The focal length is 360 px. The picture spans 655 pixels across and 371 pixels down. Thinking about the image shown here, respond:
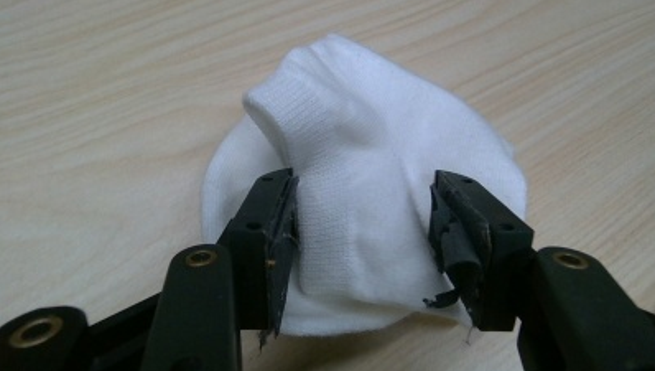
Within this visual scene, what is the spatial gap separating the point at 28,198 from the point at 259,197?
8.0 centimetres

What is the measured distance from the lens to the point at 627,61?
16.4 cm

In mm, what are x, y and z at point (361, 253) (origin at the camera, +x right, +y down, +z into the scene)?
(8, 16, 86)

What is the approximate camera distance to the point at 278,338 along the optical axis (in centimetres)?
9.2

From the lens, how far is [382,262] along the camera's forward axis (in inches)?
3.40

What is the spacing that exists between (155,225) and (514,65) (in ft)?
0.516

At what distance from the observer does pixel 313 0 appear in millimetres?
160

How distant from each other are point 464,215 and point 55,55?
0.152 meters

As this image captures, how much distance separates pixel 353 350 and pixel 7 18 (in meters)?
0.173

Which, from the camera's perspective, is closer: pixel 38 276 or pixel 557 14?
pixel 38 276

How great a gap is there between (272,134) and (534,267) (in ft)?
0.216

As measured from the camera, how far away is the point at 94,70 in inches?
5.19

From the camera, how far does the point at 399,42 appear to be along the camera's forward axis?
0.154 meters

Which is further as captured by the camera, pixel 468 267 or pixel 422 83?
pixel 422 83

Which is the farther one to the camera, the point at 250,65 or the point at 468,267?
the point at 250,65

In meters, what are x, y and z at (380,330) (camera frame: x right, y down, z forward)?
(0.015, 0.039, 0.097)

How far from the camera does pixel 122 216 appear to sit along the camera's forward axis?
0.360 ft

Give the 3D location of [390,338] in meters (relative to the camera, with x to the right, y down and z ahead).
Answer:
(0.018, 0.043, 0.100)

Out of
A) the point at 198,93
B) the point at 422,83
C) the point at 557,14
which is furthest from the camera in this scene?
the point at 557,14

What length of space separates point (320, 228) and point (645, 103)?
6.47 inches

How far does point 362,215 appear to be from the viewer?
88mm

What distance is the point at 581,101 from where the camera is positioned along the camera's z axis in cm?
15.0

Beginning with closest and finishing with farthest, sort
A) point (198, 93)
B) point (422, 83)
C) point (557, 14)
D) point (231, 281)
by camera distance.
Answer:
point (231, 281) → point (422, 83) → point (198, 93) → point (557, 14)
